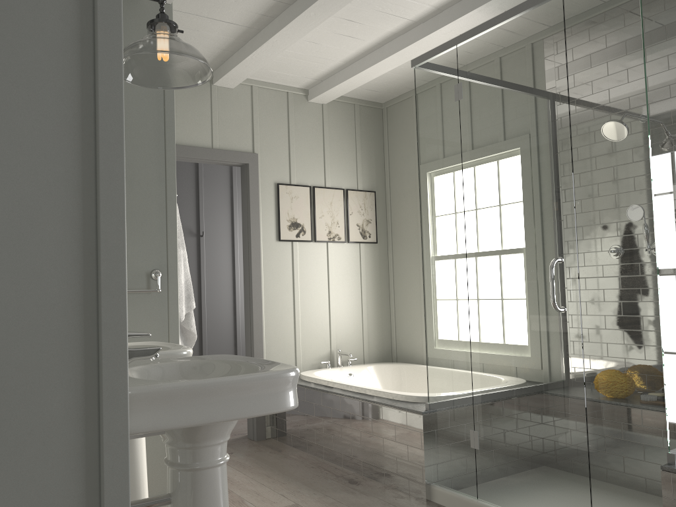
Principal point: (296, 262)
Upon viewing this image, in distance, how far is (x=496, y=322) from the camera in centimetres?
272

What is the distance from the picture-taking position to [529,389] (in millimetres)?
2560

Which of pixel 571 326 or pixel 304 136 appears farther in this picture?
pixel 304 136

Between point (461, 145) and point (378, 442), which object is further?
point (378, 442)

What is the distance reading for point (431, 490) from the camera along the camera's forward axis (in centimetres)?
304

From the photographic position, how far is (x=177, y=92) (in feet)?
13.9

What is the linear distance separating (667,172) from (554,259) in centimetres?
51

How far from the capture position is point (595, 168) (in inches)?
90.6

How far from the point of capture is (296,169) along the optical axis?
4.74 meters

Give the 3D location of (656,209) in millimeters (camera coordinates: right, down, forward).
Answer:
(1304, -192, 2117)

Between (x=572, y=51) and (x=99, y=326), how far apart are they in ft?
7.19

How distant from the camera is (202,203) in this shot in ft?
18.6

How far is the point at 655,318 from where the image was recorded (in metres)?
2.11

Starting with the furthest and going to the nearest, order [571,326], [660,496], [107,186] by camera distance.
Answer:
[571,326] > [660,496] > [107,186]

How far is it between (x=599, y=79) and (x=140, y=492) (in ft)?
8.01

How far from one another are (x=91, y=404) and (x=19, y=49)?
70cm

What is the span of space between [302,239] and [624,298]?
279 cm

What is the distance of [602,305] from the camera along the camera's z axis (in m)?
2.28

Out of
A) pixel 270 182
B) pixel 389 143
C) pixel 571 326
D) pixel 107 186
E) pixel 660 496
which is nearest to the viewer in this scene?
pixel 107 186

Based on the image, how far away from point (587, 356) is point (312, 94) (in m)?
3.18

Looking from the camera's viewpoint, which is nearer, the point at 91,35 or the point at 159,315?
the point at 91,35

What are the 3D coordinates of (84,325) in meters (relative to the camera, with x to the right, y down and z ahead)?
(-0.42, 0.12, 1.15)

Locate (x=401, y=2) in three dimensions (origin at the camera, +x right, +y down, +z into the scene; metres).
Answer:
(0.61, -1.52, 3.41)
